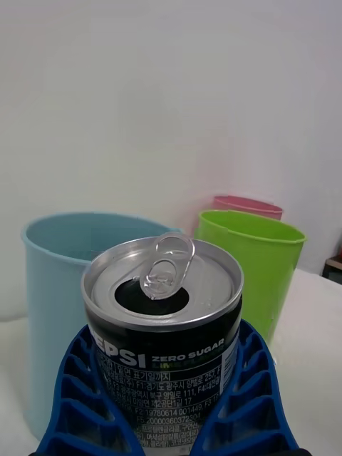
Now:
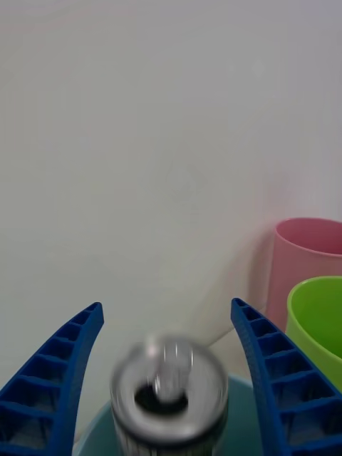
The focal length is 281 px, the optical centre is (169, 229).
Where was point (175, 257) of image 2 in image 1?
[132, 190]
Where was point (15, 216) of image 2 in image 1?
[25, 109]
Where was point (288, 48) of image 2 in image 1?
[235, 64]
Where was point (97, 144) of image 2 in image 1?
[89, 82]
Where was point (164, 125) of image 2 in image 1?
[136, 86]
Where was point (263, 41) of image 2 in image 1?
[216, 53]
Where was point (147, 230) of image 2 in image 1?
[114, 158]
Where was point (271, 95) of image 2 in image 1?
[220, 93]
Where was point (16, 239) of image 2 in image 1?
[22, 126]
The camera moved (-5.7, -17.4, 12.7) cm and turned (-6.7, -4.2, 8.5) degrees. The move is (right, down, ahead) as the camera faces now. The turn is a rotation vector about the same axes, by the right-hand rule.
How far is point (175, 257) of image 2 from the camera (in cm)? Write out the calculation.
Match in image 1: (132, 190)
Lens distortion: small
With the camera's turn undone = (132, 190) rotated by (6.7, 4.2, -8.5) degrees = (144, 161)
Disparity in y = 161 − 257 = -96 px
Pixels from centre = 161 − 229 = -68 px
Depth = (focal length × move down − pixels from centre × move ahead) ÷ disparity = (281 × (-17.4) − (-68) × 12.7) ÷ (-96) = (-4889.4 − (-863.6)) ÷ (-96) = -4025.8 ÷ (-96) = 41.9 cm
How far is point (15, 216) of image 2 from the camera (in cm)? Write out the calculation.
Match in image 1: (25, 109)
Lens distortion: small
With the camera's turn undone = (25, 109) rotated by (6.7, 4.2, -8.5) degrees = (25, 96)
Disparity in y = 96 − 216 = -120 px
Pixels from centre = 96 − 229 = -133 px
Depth = (focal length × move down − pixels from centre × move ahead) ÷ disparity = (281 × (-17.4) − (-133) × 12.7) ÷ (-120) = (-4889.4 − (-1689.1)) ÷ (-120) = -3200.3 ÷ (-120) = 26.7 cm
